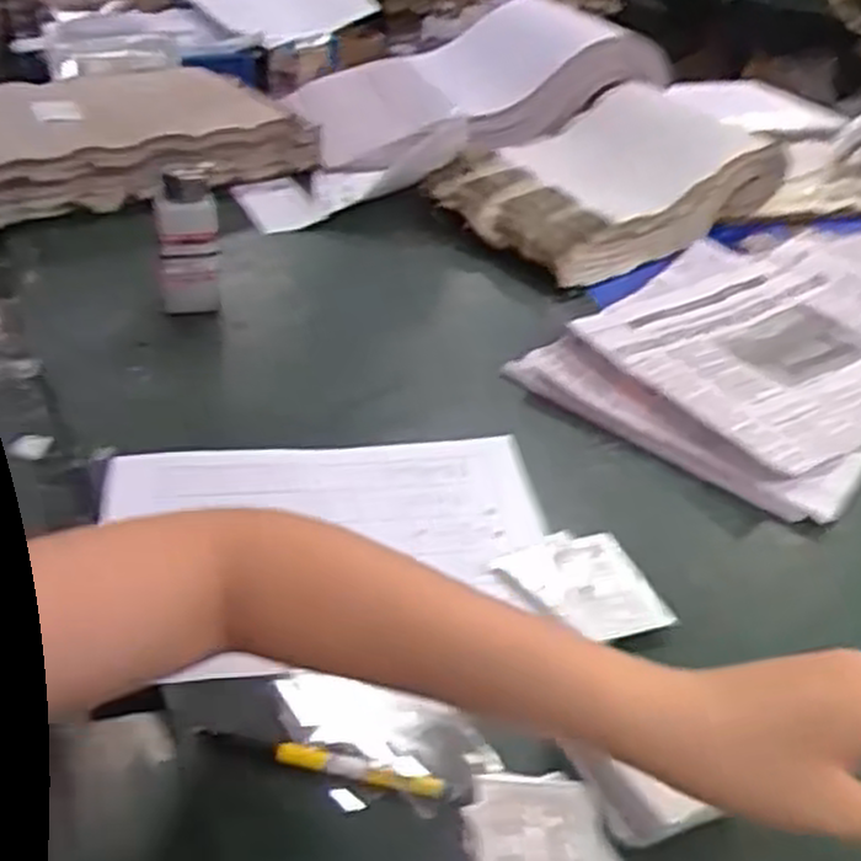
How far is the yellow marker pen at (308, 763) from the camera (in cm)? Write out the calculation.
Opposite edges: (197, 730), (451, 791)
Actual span across the line of sight ≈ 13.5 cm
Apparent span = sqrt((451 - 197)^2 + (791 - 730)^2) = 261 px
Focal length ≈ 910 px
Depth = focal length * actual span / apparent span = 910 * 13.5 / 261 = 47.1 cm
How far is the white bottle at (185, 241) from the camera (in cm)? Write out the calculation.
Opposite edges: (182, 168), (193, 314)
Actual span across the line of sight ≈ 12.8 cm
Apparent span = sqrt((193 - 182)^2 + (314 - 168)^2) = 146 px
Depth = focal length * actual span / apparent span = 910 * 12.8 / 146 = 79.8 cm
